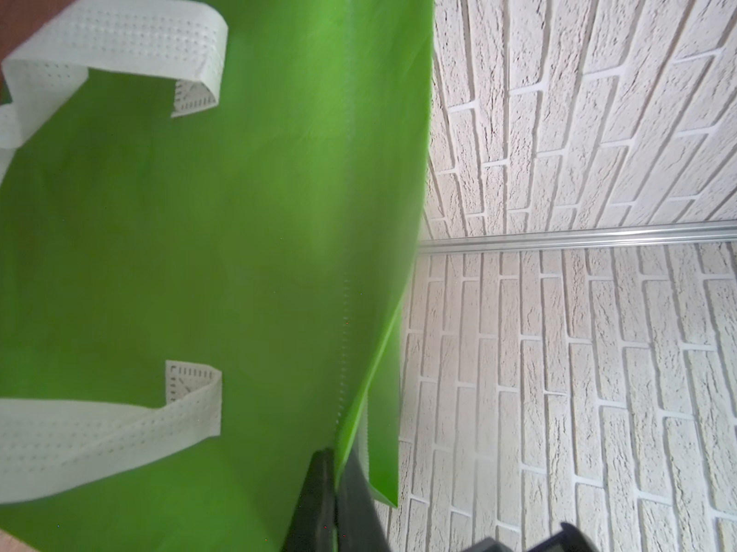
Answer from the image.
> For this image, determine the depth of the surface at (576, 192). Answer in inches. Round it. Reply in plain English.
From the lens, the surface at (576, 192) is about 28 inches away.
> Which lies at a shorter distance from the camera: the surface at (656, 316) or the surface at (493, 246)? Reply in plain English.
When the surface at (656, 316) and the surface at (493, 246) are compared by distance to the camera, the closer is the surface at (656, 316).
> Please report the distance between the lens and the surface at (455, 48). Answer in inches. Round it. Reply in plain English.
The surface at (455, 48) sits 19 inches from the camera.
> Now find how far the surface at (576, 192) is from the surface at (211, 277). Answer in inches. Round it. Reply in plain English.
The vector from the surface at (211, 277) to the surface at (576, 192) has a length of 32 inches.
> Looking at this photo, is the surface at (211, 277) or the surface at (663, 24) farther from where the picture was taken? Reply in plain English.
Of the surface at (211, 277) and the surface at (663, 24), the more remote from the camera is the surface at (663, 24).
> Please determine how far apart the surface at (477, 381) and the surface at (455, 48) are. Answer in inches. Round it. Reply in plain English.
The direct distance between the surface at (477, 381) and the surface at (455, 48) works out to 26 inches.
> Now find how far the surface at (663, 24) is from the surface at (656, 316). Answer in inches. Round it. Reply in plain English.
A string stretched from the surface at (656, 316) to the surface at (663, 24) would measure 21 inches.
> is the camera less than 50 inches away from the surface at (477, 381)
yes
